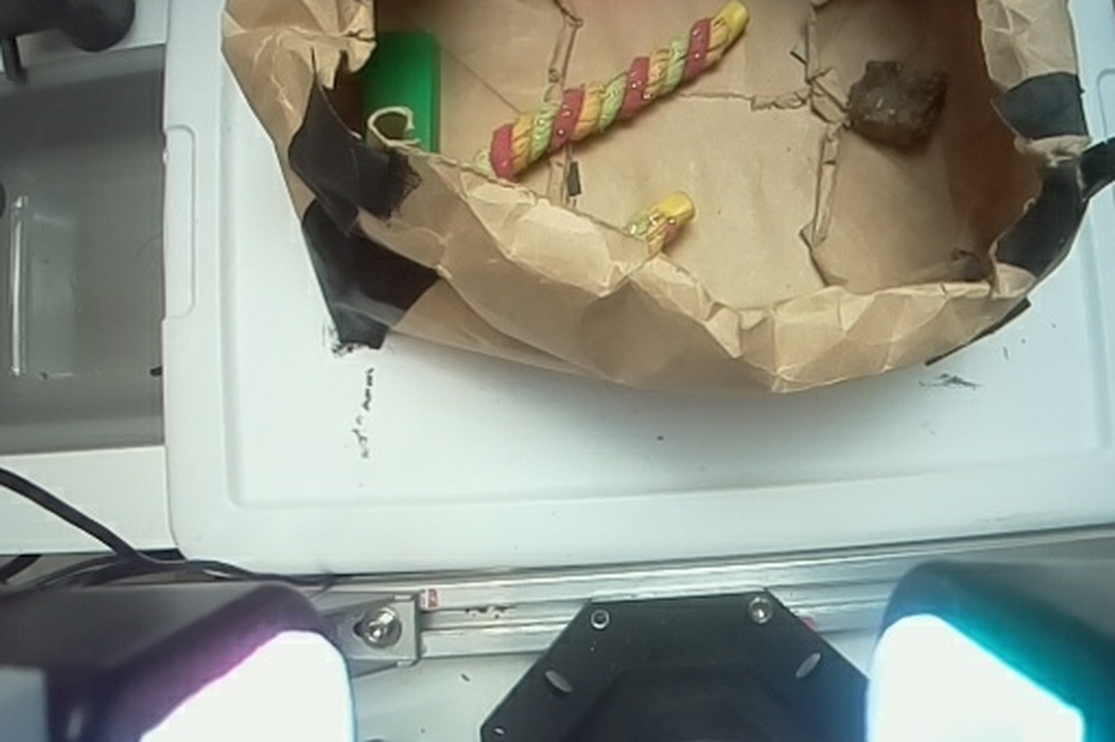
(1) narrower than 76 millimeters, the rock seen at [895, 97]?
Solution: Yes
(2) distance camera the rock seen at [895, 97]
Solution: About 27 centimeters
